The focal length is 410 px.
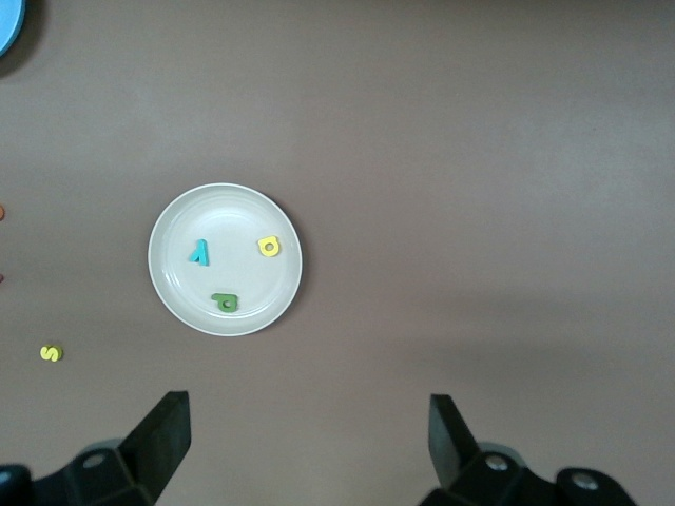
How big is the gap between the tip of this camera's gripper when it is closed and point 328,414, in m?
0.440

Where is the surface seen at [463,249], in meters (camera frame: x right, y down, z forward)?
(0.161, -0.007, 0.534)

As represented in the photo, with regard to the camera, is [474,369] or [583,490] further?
[474,369]

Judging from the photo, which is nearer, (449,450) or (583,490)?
(583,490)

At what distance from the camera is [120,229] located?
0.542 metres

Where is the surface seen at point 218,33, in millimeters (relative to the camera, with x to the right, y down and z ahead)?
(-151, -276, 504)

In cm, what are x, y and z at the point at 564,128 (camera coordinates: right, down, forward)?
(28.3, -16.0, 51.1)

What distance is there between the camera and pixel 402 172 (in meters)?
0.523

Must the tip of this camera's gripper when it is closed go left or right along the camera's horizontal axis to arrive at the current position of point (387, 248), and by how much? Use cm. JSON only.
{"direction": "right", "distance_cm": 7.3}

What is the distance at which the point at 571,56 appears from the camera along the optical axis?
19.65 inches

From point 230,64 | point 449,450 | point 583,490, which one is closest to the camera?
point 583,490

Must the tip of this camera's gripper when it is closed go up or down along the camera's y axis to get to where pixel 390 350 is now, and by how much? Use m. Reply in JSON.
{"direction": "down", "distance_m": 0.071}

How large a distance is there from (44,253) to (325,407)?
437mm

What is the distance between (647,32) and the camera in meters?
0.494

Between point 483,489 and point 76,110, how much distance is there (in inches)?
24.26

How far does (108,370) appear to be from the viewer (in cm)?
57.1

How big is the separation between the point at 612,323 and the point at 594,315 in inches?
1.05

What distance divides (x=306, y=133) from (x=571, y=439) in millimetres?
553

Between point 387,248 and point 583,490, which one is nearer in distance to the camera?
point 583,490

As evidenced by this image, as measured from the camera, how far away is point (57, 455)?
59.2 cm

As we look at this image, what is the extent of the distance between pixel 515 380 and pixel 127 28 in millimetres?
683

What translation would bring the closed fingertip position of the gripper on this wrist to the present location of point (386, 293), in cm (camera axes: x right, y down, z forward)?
(7.2, -0.8, 38.1)

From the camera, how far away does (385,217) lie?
1.743 ft

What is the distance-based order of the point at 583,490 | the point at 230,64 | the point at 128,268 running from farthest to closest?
1. the point at 128,268
2. the point at 230,64
3. the point at 583,490

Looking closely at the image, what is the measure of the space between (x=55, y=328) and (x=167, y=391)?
178mm

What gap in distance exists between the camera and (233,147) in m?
0.523

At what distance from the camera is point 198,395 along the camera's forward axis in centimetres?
57.3
